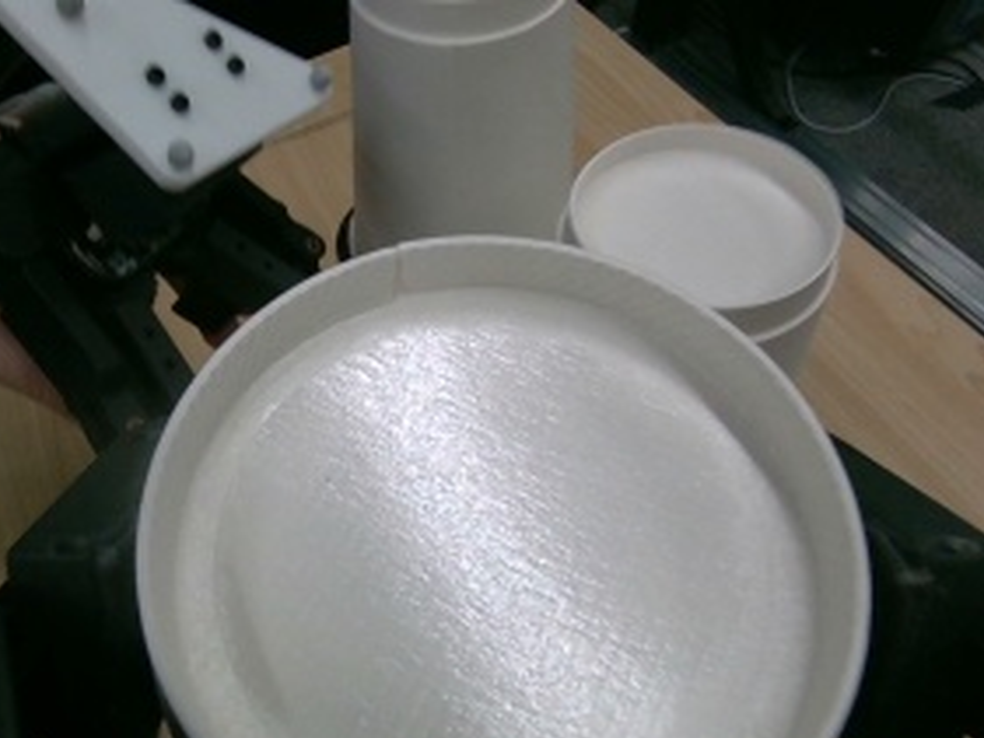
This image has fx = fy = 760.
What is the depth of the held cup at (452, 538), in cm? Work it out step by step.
Real size: about 6.9 cm
Endpoints: (138, 538), (863, 538)
Size in pixels = 863 - 138 = 725 px
Distance = focal length * real size / size in pixels = 760 * 6.9 / 725 = 7.2 cm
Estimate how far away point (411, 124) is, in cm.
22.3
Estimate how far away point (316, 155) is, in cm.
52.9
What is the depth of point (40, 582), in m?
0.069
